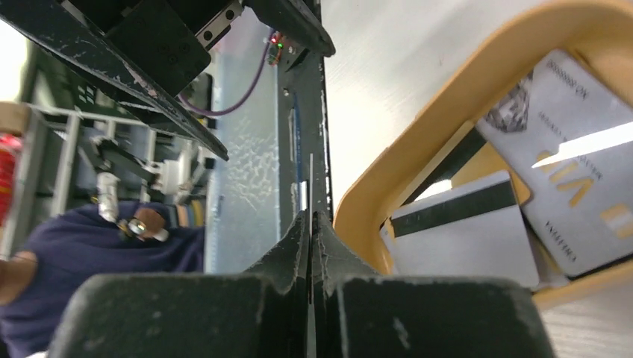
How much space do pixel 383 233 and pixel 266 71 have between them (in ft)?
1.239

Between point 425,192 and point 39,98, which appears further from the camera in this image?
point 39,98

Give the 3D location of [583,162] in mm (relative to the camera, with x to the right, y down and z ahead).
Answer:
(109, -7, 130)

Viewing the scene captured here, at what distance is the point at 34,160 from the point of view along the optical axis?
2.661 metres

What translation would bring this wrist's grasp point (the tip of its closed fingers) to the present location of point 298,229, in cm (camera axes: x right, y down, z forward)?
(-0.4, 0.1, -3.4)

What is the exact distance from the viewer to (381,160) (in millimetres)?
196

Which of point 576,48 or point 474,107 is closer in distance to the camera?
point 576,48

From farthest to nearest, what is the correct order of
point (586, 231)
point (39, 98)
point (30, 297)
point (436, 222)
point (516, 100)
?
point (39, 98) → point (30, 297) → point (436, 222) → point (516, 100) → point (586, 231)

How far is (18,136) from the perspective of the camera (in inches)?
100.15

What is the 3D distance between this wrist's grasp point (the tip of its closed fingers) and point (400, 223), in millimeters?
90

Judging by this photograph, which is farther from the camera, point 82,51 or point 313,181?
point 313,181

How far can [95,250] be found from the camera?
3.136ft

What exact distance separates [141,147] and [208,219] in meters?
2.689

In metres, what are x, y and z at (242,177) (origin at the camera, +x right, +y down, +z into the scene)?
(-0.127, -0.005, 0.571)

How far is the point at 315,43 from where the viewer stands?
0.553 ft

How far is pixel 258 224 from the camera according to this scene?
18.99 inches

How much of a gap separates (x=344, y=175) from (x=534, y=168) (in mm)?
174

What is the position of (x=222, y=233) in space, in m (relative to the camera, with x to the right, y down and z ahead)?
(-0.188, 0.110, 0.658)

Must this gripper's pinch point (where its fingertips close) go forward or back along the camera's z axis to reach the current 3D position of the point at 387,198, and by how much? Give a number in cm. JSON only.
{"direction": "forward", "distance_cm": 7.7}

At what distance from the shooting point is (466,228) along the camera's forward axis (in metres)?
0.171

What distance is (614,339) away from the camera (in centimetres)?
12.7

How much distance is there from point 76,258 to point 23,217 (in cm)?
225.6

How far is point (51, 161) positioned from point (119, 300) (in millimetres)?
3527

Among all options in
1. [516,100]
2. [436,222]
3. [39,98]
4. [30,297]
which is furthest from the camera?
[39,98]

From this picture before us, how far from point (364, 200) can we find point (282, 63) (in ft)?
0.976

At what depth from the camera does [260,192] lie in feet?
1.596

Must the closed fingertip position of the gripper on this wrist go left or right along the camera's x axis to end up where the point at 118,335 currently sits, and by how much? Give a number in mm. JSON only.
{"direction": "left", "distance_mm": 17}
